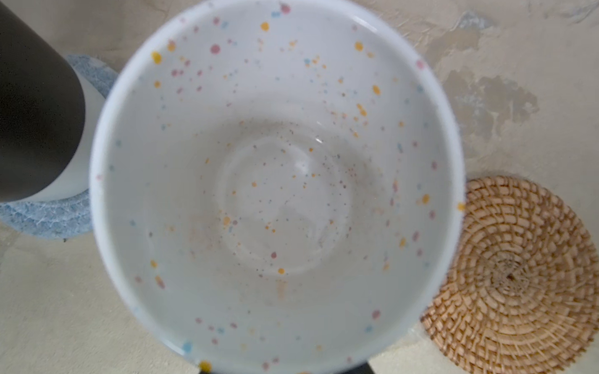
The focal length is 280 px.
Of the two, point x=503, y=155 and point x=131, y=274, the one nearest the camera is point x=131, y=274.
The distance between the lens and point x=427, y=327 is 6.4 inches.
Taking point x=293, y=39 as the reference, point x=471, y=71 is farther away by 4.0 inches.
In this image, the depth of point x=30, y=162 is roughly 4.3 inches.
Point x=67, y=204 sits 6.2 inches from the camera.
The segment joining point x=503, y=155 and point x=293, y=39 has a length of 6.3 inches.
